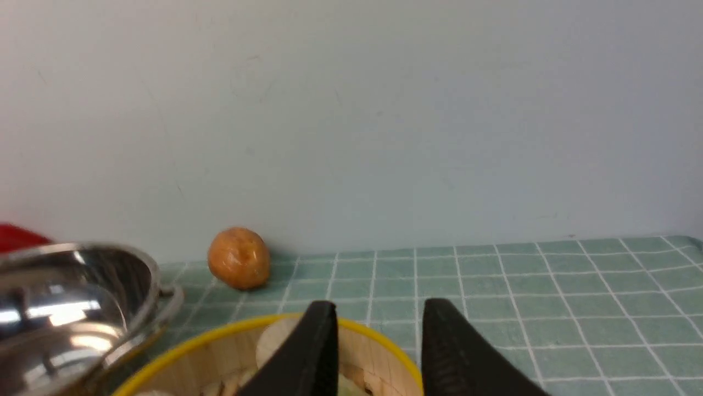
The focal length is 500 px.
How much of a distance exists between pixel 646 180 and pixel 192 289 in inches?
21.09

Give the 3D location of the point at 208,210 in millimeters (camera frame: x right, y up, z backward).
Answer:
(-191, -4, -620)

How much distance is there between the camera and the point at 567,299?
1.608ft

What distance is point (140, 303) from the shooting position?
0.482 m

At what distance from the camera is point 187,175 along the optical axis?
603 millimetres

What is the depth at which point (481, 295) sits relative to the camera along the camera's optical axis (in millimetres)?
511

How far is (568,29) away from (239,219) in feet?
1.407

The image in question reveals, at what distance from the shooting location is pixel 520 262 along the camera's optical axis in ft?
1.860

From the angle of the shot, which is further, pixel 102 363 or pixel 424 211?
pixel 424 211

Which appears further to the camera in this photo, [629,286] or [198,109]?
[198,109]

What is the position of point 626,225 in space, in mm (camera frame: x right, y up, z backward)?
(314, -22, -593)

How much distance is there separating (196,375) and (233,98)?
0.310m

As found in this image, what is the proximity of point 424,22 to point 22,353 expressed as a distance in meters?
0.522

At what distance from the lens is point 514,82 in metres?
0.536

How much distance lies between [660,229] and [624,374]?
0.895 feet

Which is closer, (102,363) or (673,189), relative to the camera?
(102,363)

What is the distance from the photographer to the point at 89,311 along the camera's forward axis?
1.746 feet

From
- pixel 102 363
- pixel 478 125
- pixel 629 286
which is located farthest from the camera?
pixel 478 125

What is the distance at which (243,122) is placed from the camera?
573 mm

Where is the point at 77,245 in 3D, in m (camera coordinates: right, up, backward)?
(-0.305, -0.041, -0.536)

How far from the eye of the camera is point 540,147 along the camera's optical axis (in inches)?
22.14

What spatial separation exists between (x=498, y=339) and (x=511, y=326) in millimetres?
24

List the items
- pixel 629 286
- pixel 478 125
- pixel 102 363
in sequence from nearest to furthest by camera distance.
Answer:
pixel 102 363
pixel 629 286
pixel 478 125
